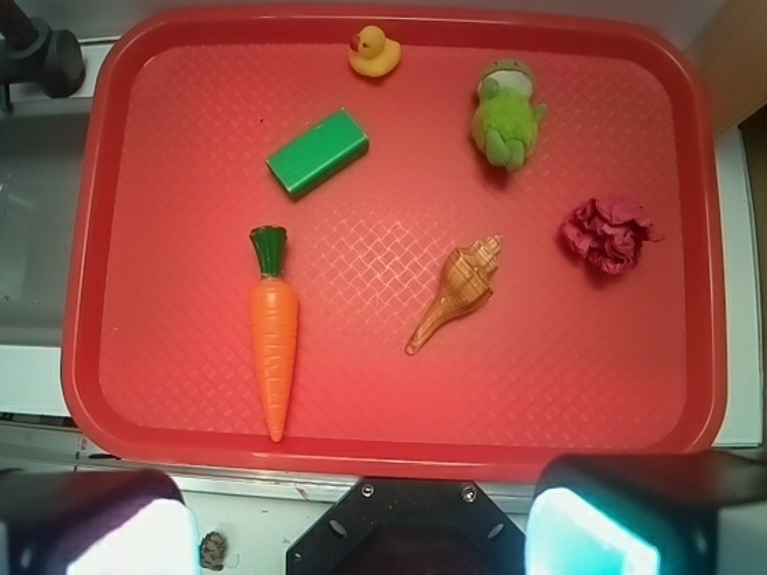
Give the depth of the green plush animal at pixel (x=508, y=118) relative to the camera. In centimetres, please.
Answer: 24.4 cm
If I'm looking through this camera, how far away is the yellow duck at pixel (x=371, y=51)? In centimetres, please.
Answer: 27.0 cm
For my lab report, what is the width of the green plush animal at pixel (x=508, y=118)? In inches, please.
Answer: 1.4 in
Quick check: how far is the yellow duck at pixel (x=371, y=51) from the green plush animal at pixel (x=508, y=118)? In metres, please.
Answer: 0.096 m
